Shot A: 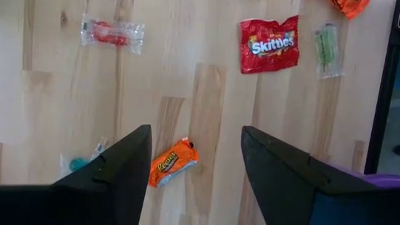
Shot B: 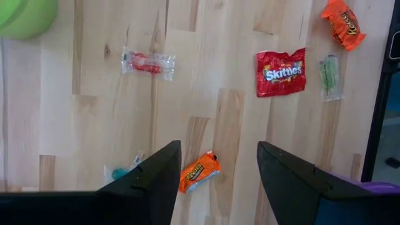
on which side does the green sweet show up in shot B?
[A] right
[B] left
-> [A] right
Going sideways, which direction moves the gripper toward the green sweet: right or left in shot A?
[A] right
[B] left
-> [A] right
